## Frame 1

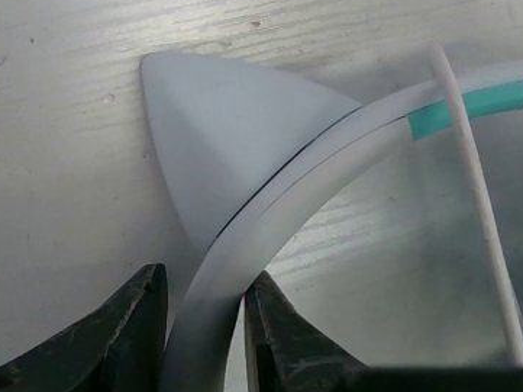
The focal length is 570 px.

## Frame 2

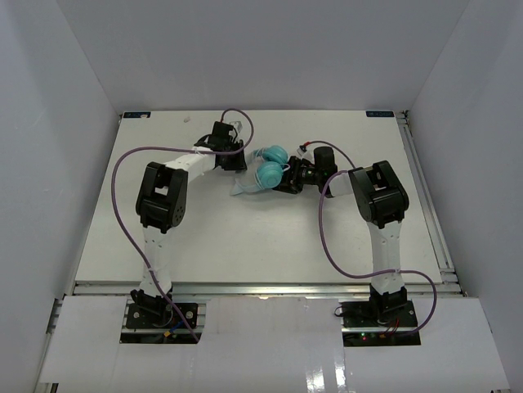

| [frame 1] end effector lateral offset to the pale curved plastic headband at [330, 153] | 3 centimetres right. |
